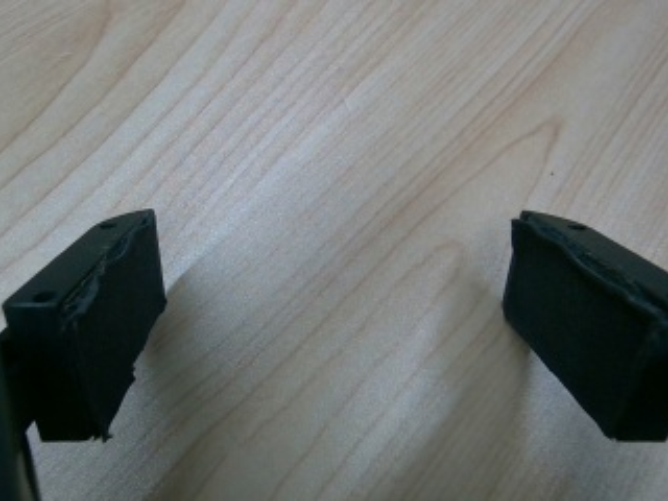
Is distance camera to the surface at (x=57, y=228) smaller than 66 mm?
No.
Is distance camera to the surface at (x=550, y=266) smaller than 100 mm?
Yes.
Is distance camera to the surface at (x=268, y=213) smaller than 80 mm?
No.
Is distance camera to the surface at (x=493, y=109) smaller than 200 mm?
Yes.
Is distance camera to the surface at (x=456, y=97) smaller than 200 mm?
Yes.
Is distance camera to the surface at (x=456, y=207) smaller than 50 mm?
No.
